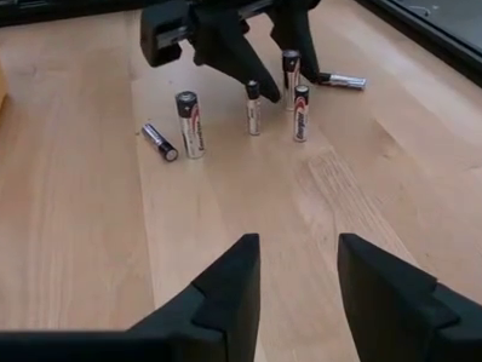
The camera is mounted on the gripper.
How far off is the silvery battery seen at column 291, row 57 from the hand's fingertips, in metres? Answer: about 0.217 metres
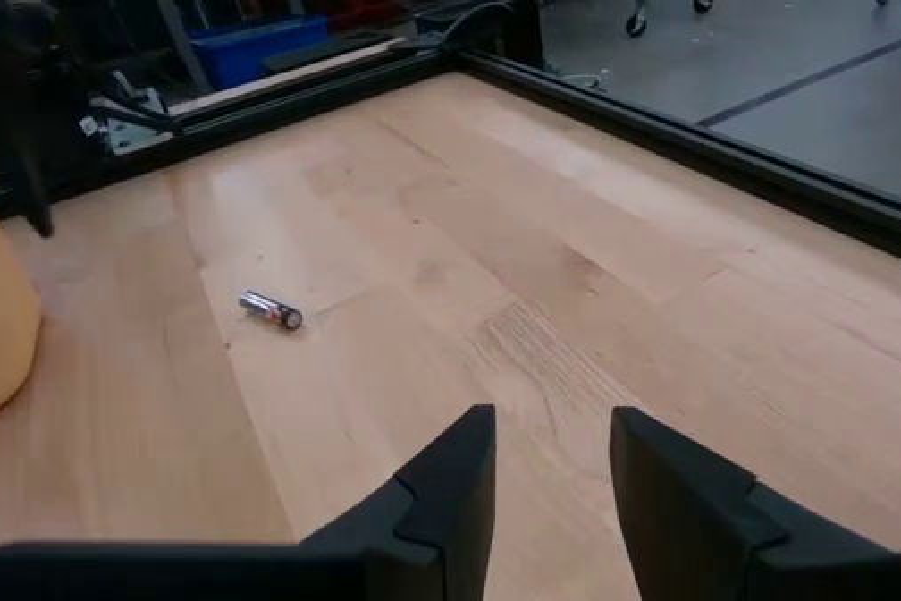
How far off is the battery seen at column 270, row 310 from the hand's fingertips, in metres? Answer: about 0.245 metres
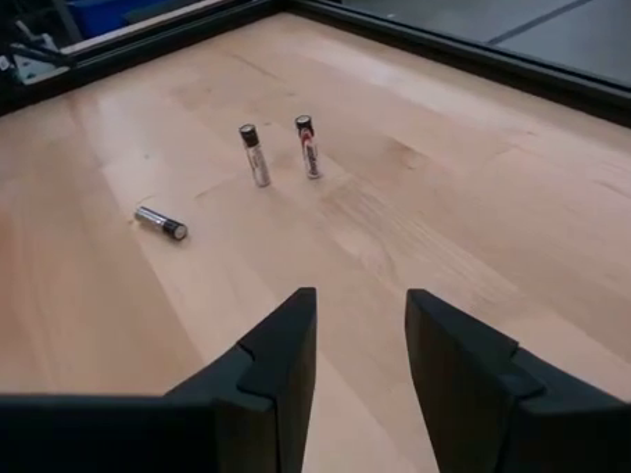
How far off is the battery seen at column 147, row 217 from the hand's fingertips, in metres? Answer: about 0.220 metres
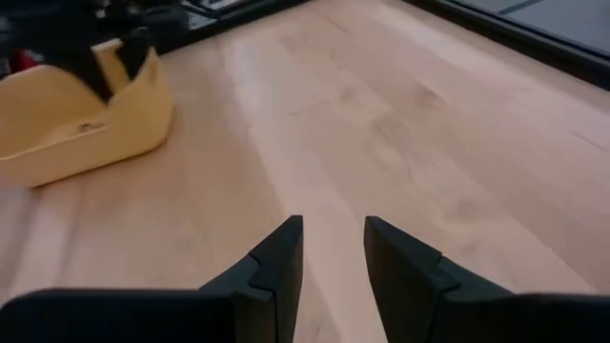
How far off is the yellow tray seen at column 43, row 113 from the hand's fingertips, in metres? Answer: about 0.441 metres
